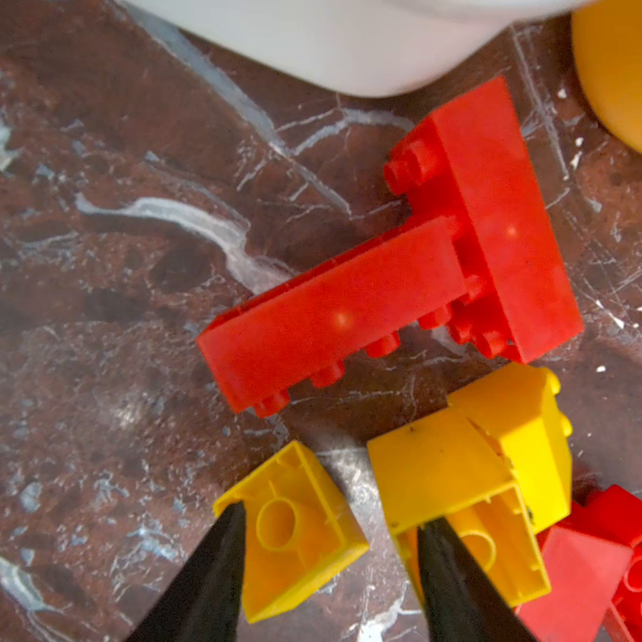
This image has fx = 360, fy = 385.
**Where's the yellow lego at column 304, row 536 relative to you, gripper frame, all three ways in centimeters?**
0.6 cm left, then 0.8 cm down, then 0.3 cm forward

